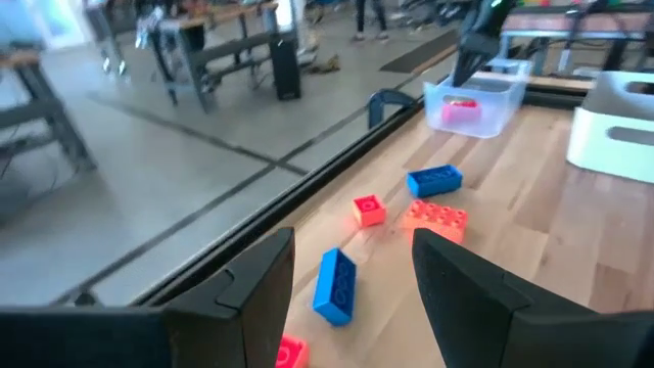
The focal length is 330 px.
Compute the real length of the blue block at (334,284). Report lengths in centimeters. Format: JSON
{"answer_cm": 7.0}

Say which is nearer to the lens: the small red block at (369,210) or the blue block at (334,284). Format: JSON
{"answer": "blue block"}

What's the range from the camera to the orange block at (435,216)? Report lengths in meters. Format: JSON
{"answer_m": 0.369}

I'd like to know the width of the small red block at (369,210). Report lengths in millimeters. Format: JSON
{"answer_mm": 36}

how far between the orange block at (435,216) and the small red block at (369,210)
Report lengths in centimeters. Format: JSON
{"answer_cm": 7.5}

